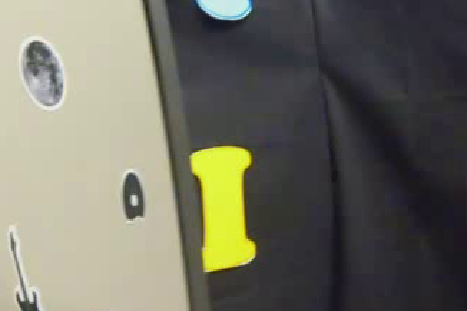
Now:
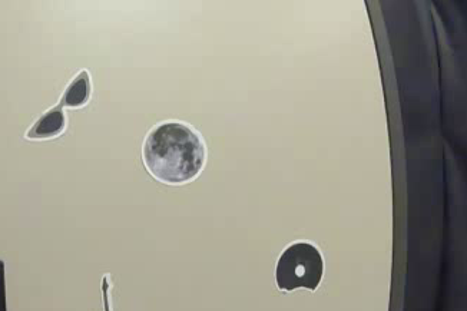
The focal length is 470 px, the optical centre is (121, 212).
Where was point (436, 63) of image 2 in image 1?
[309, 4]
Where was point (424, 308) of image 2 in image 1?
[325, 239]
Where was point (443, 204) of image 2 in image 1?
[329, 137]
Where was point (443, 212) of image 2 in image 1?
[330, 146]
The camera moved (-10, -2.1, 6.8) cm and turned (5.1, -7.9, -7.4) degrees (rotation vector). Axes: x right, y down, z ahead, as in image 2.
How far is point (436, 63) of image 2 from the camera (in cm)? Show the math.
Match in image 1: (309, 4)
Lens distortion: too large to triangulate
Depth ≈ 96.9 cm
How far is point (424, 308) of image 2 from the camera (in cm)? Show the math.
Match in image 1: (325, 239)
Lens distortion: too large to triangulate
Depth ≈ 99.4 cm
